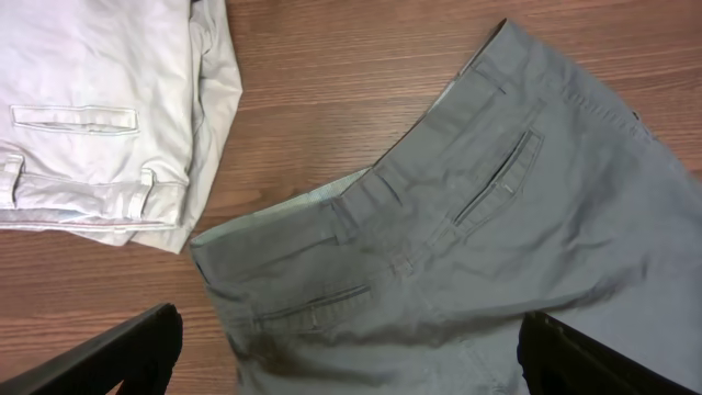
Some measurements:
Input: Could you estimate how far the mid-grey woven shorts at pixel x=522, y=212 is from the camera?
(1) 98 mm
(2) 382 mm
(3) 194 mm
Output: 2
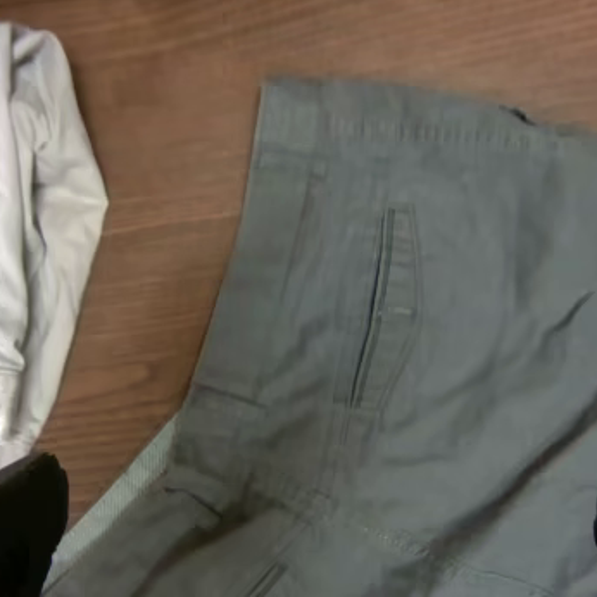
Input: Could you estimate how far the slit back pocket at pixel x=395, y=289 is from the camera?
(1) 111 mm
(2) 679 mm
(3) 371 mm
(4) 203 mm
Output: 3
